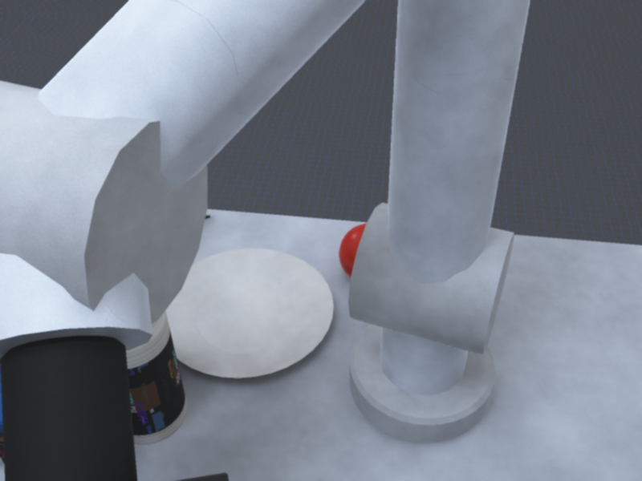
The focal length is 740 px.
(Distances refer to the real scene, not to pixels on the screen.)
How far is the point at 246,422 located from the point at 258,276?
184 mm

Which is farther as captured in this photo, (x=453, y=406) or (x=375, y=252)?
(x=453, y=406)

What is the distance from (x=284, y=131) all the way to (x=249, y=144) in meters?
0.139

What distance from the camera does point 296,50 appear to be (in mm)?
341

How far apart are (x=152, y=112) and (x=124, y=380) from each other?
0.385 ft

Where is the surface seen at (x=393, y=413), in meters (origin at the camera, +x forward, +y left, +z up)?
(0.636, -0.062, -0.149)

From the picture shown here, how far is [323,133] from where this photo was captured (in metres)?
2.598

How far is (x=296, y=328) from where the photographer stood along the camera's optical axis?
74.7cm

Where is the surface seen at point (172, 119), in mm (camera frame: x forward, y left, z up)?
(321, 65, 52)

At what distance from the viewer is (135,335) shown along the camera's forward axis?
13.08 inches

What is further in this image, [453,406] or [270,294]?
[270,294]

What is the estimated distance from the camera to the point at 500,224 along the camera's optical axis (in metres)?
2.216

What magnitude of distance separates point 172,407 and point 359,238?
0.256 metres

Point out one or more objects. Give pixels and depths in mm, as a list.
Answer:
- plate (249,313): 767 mm

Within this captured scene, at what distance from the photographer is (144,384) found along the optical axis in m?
0.603

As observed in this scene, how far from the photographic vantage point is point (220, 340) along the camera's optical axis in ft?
2.427

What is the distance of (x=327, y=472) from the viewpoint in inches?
24.91

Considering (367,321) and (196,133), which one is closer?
(196,133)
